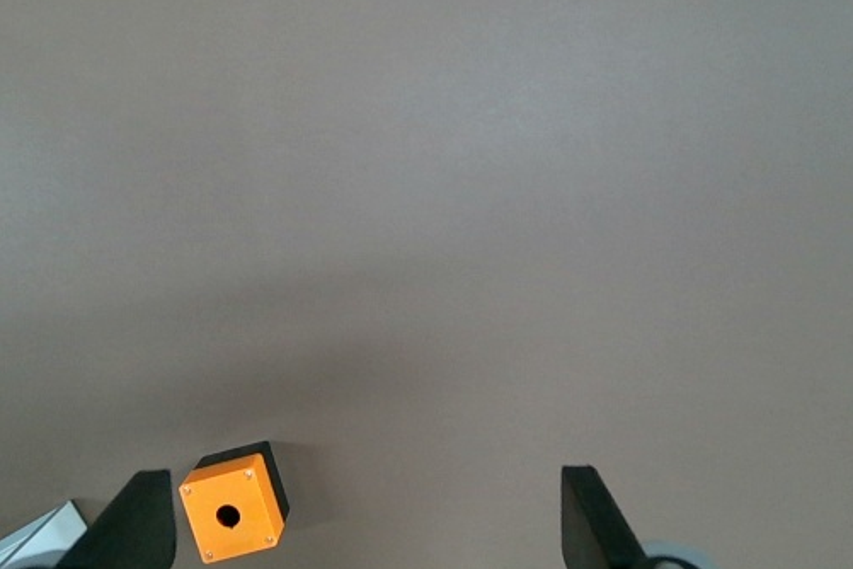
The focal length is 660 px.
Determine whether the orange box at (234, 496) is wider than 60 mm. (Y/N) Y
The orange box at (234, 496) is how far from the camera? Estimated at 591 mm.
